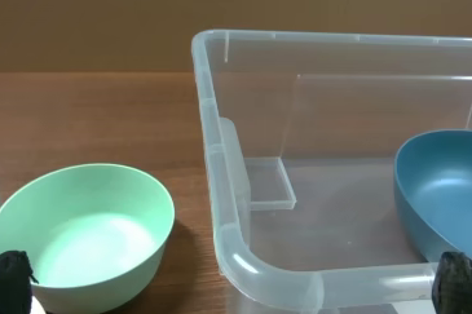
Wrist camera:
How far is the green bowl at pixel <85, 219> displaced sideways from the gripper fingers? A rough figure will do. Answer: 12 cm to the left
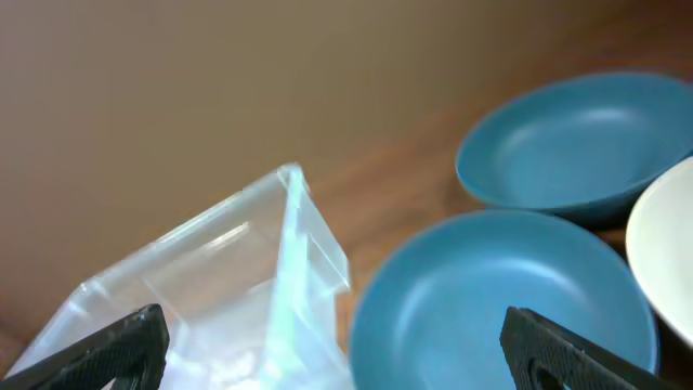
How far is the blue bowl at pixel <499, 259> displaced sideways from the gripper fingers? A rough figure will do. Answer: 14 cm to the right
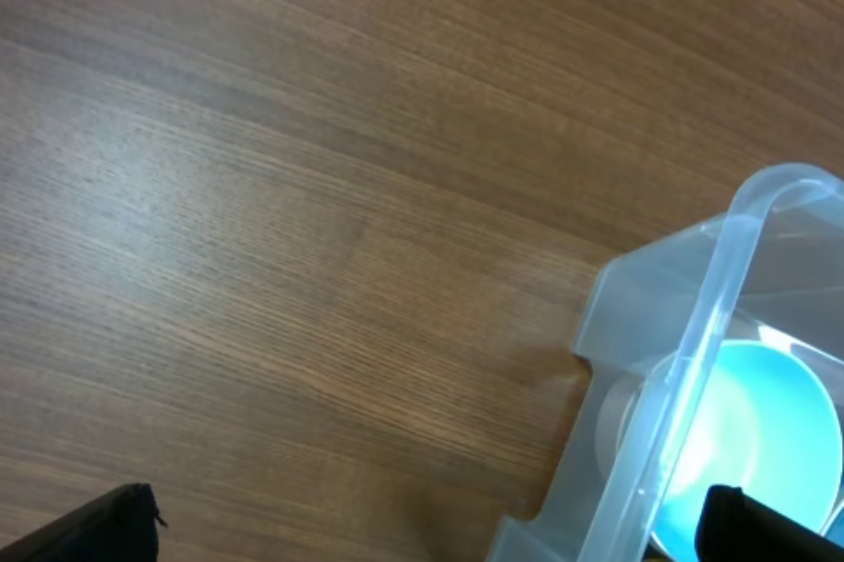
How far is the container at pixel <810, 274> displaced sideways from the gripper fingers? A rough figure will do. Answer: 19 cm to the right
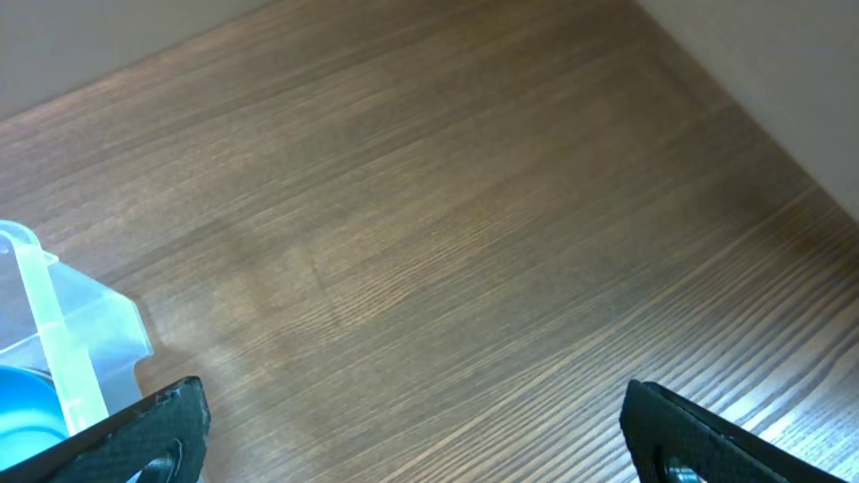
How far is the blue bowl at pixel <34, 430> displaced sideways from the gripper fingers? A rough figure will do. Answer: 29 cm to the left
